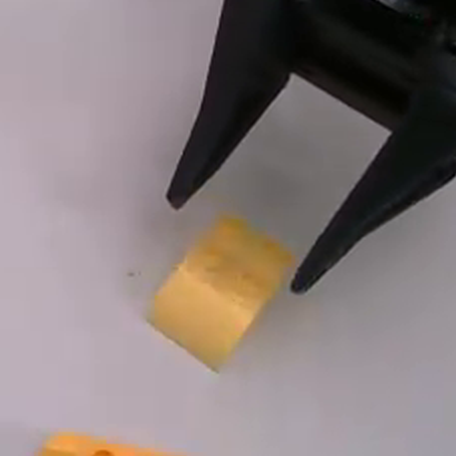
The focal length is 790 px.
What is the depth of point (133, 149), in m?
0.33
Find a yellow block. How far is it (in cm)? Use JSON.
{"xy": [232, 272], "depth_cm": 27.1}
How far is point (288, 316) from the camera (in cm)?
29.0
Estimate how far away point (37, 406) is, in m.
0.25
